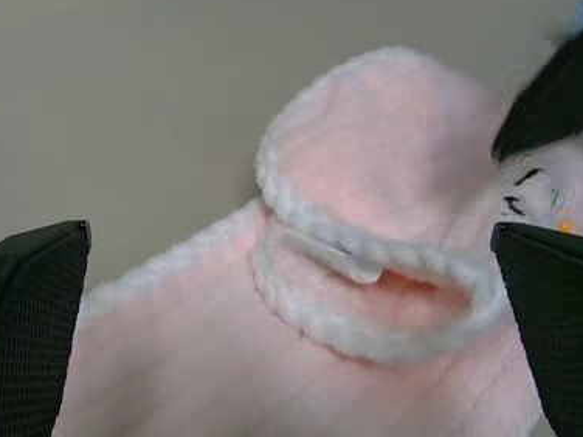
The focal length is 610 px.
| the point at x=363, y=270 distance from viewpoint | 20.2 centimeters |
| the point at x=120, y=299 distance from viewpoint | 19.8 centimeters |
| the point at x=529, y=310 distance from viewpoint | 9.9 centimeters |
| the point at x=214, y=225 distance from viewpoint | 23.1 centimeters |
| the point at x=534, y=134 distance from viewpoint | 18.2 centimeters |
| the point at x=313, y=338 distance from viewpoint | 19.6 centimeters |
